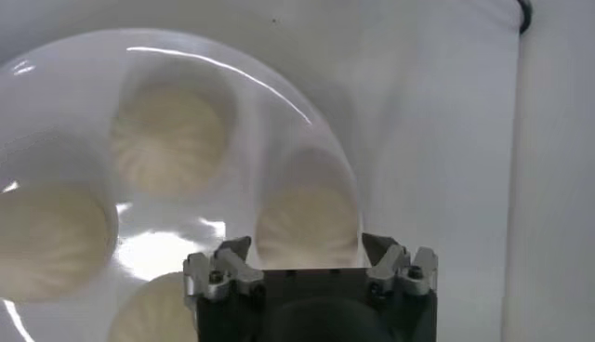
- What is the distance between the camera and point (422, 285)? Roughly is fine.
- 15 centimeters
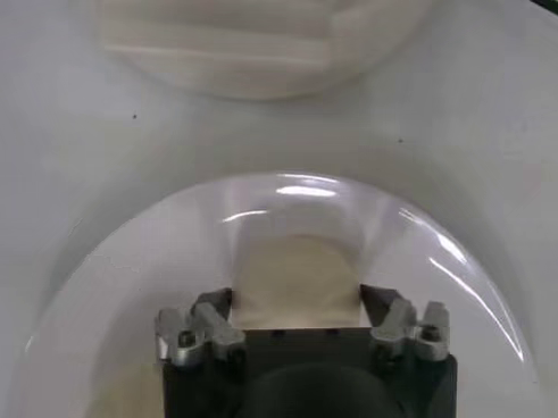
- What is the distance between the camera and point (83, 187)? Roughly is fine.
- 26 centimeters
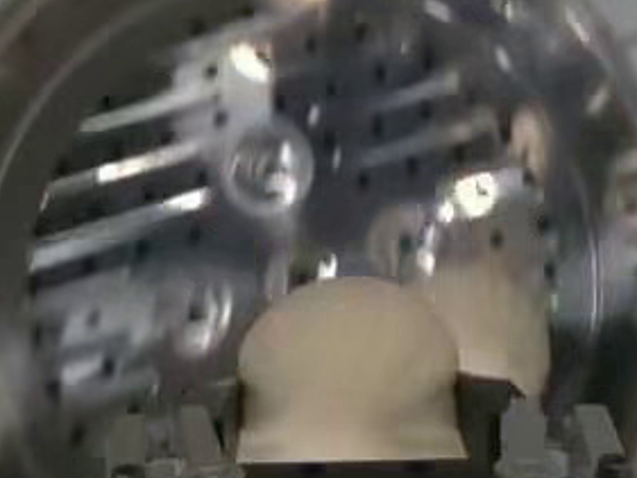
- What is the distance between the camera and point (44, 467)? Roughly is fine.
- 32 centimeters
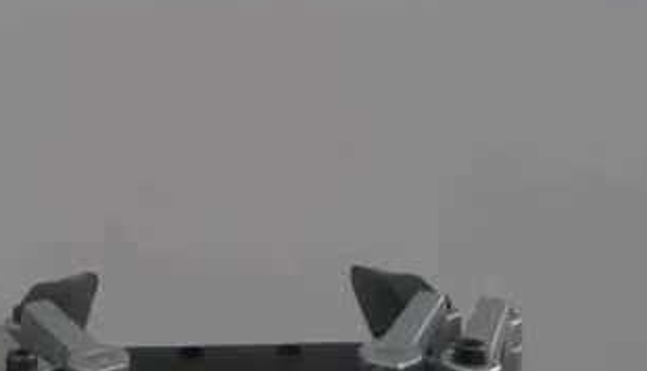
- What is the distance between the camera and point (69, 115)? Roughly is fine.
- 41 centimeters
